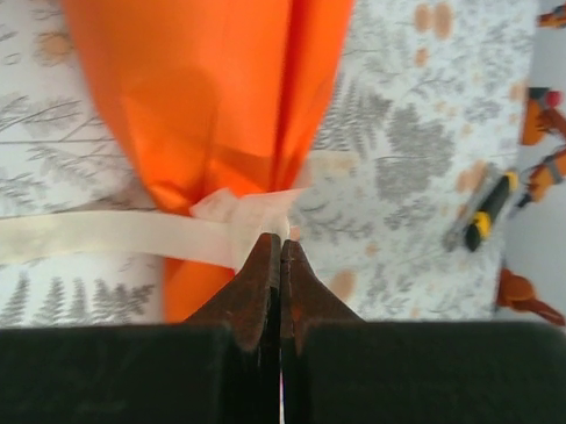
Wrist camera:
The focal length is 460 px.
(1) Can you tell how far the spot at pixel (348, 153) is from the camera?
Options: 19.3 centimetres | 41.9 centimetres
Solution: 41.9 centimetres
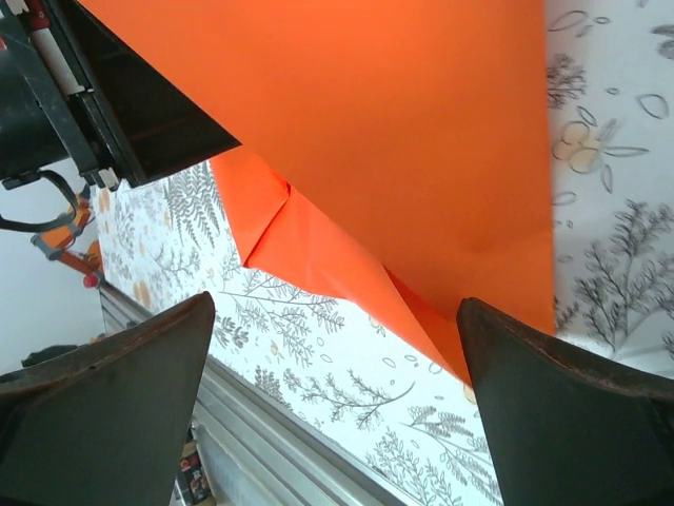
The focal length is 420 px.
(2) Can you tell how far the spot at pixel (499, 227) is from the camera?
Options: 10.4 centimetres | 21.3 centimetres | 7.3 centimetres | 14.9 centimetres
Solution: 14.9 centimetres
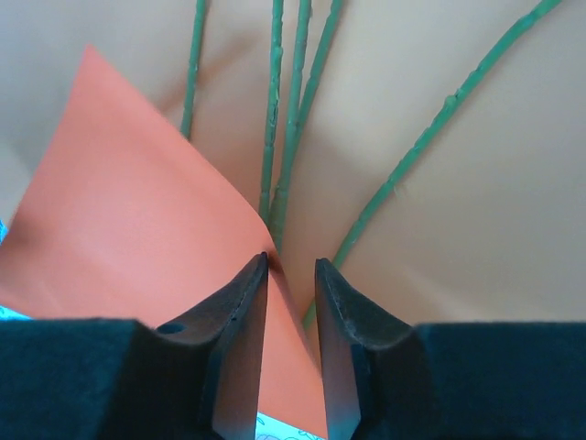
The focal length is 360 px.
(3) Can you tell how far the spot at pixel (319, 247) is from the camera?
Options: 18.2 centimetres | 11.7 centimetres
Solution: 18.2 centimetres
